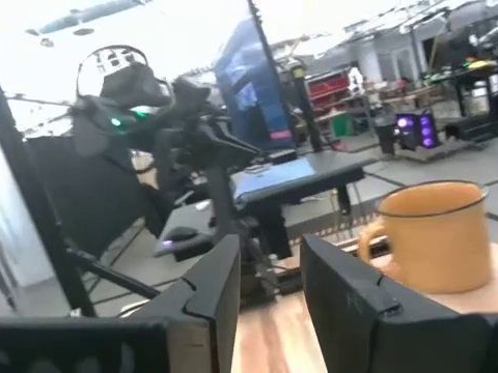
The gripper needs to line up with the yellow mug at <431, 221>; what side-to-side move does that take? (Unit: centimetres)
Right 18.5 centimetres

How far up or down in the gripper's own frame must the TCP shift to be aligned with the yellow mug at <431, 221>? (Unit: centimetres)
Down 9.5 centimetres

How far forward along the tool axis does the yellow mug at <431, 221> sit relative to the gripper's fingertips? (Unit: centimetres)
Approx. 20.8 centimetres

